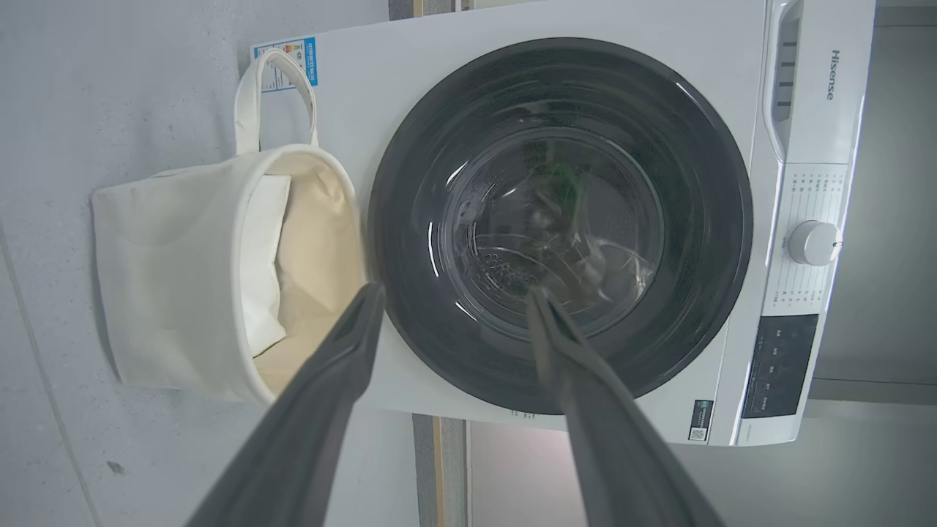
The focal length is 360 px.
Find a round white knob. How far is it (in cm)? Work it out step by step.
Position in the image: (812, 241)
Edge pixels: (789, 238), (835, 247)
Apparent span = sqrt((835 - 789)^2 + (247 - 238)^2) = 47 px
True span ≈ 5.5 cm
Distance from the camera = focal length * true span / apparent span = 360 * 5.5 / 47 = 42.1 cm
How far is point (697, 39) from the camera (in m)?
0.406
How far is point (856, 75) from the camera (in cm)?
38.8
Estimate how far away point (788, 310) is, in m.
0.442
